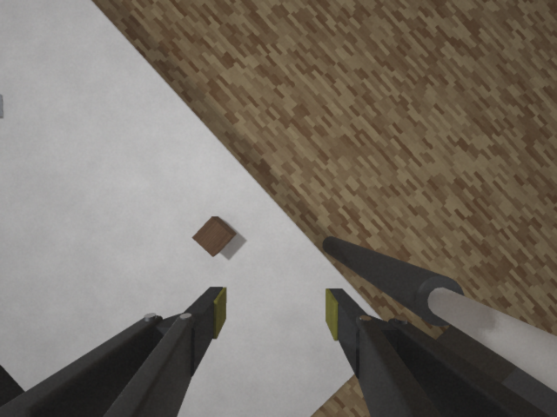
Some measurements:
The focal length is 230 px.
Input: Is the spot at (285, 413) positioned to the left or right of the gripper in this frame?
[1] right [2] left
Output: 1
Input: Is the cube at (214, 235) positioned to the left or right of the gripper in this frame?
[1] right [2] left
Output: 2
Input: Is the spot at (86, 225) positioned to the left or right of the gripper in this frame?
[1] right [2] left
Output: 2
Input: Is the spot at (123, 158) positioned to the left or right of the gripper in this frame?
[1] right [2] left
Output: 2
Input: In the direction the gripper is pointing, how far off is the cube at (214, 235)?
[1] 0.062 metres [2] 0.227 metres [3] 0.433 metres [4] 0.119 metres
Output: 2
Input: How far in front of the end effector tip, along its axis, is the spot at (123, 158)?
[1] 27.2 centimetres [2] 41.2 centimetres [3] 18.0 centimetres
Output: 1
